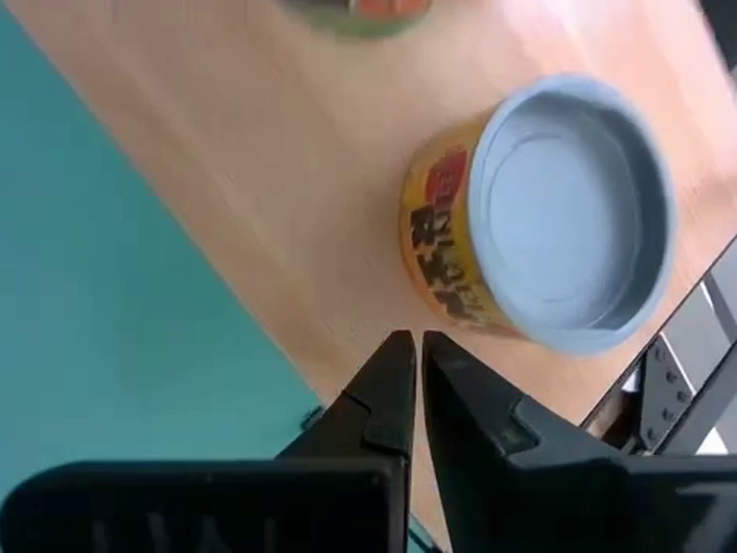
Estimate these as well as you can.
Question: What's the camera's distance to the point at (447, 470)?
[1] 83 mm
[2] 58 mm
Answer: 1

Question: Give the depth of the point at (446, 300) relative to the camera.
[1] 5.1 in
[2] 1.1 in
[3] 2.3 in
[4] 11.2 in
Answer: 1

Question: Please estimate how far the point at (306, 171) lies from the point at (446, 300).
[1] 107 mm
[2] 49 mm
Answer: 2

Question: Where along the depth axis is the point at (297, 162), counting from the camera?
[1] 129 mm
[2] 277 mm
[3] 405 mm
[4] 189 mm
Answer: 1

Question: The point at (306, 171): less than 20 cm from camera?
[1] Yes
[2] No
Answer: 1

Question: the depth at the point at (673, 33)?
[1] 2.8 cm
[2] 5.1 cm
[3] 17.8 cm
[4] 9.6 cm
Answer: 3

